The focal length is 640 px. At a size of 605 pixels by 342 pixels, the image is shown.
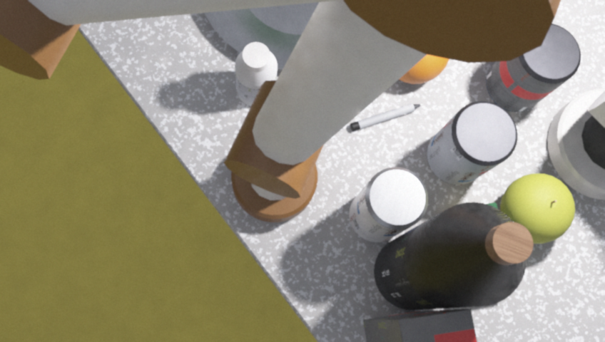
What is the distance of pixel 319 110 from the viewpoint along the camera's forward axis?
15.44 inches

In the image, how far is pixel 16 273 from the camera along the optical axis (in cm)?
133.6

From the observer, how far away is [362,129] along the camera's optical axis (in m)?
0.802

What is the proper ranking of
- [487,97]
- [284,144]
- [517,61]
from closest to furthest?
[284,144] → [517,61] → [487,97]

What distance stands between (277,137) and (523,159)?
17.26 inches

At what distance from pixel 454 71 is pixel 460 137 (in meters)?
0.167

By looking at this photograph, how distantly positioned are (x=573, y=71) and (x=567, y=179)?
144 mm

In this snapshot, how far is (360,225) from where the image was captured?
28.53 inches

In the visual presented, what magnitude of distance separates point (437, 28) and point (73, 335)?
126.9 centimetres

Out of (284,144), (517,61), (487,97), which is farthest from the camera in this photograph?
(487,97)

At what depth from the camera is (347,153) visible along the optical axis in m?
0.794

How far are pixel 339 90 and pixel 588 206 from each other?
22.56 inches

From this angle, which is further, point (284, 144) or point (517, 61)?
point (517, 61)

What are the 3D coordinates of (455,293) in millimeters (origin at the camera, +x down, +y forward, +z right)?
(101, 525, 125)

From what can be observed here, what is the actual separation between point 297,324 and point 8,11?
1145mm

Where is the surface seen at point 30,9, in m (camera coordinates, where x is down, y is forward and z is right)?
(-0.075, 0.296, -0.126)

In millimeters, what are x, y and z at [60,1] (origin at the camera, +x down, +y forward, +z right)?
(-76, 289, -109)

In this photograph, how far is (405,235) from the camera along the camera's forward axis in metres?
0.652

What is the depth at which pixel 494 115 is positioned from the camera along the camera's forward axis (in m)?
0.702

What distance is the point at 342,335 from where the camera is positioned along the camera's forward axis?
0.744m

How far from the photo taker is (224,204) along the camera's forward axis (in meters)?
0.768

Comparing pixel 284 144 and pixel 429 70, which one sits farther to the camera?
pixel 429 70
